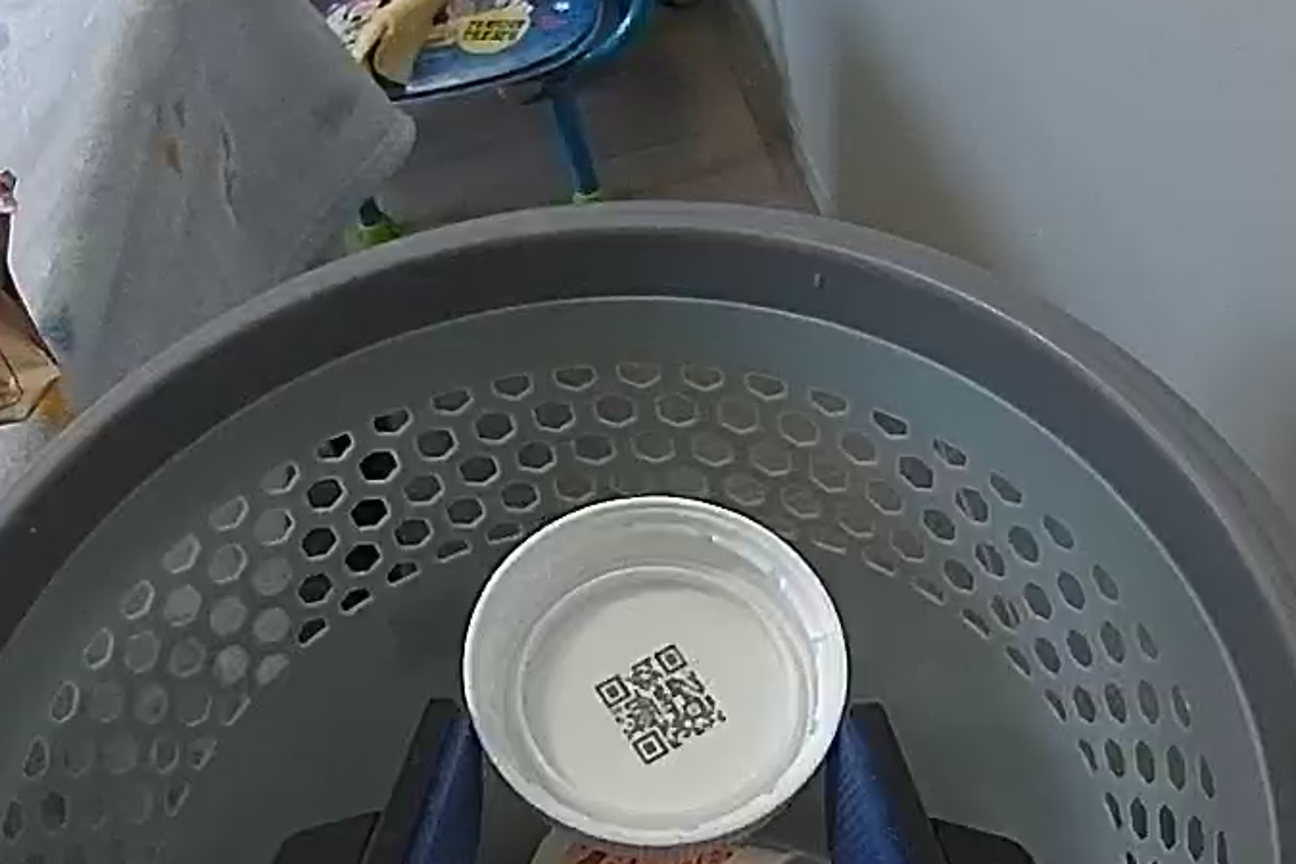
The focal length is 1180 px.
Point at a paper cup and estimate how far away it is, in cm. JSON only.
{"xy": [657, 648], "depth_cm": 13.2}
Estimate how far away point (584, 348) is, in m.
0.26
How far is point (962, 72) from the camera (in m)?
0.47
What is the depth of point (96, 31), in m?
0.41
